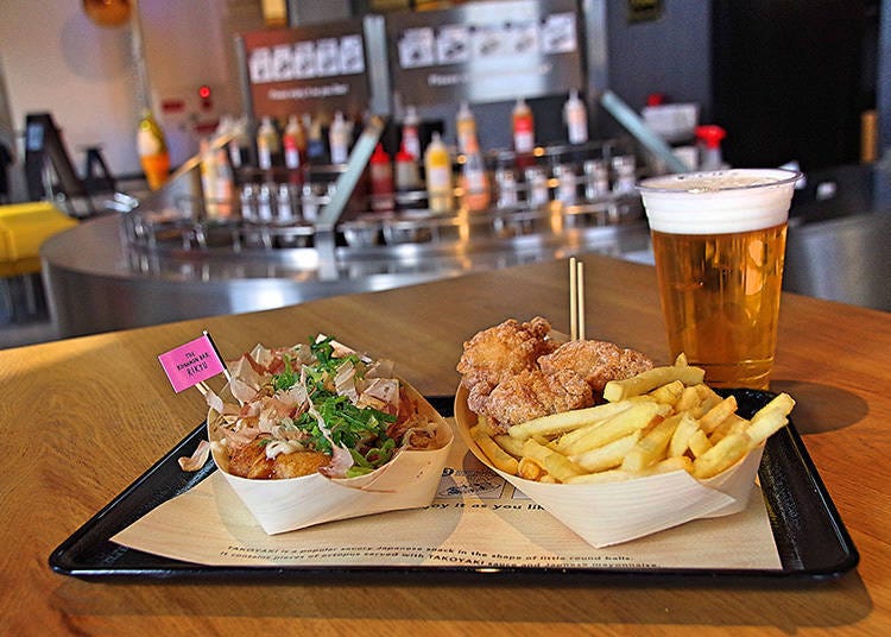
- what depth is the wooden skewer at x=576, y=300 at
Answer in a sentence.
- I'd estimate 85.6 cm.
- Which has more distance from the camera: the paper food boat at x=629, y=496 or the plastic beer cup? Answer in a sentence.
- The plastic beer cup sits farther back.
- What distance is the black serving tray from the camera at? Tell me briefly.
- About 74.6 cm from the camera.
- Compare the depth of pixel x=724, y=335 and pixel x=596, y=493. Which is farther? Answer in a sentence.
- I'd go with pixel x=724, y=335.
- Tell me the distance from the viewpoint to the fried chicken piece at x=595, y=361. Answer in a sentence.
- The camera is 78.3 cm from the fried chicken piece at x=595, y=361.
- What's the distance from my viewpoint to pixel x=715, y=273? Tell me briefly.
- Approximately 88.3 cm.
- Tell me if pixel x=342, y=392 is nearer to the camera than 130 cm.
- Yes.
